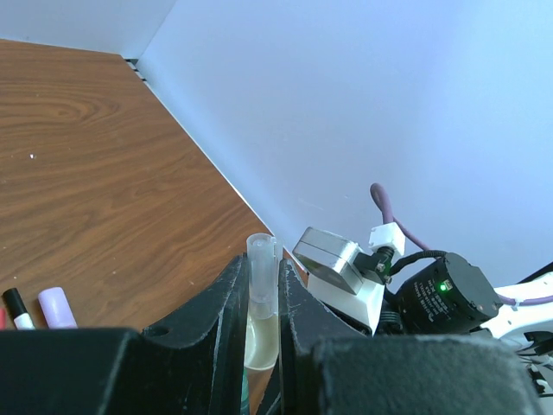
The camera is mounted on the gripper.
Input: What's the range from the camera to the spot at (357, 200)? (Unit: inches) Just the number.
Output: 29.5
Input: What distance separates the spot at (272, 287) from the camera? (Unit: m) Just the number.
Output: 0.143
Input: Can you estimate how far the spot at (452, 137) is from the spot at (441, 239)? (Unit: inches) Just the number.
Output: 8.4
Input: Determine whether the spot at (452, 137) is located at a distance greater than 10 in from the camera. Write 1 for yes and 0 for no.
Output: 1
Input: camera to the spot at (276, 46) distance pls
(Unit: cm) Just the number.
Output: 70.8
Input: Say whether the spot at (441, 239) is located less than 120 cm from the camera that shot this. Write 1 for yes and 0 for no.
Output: 1
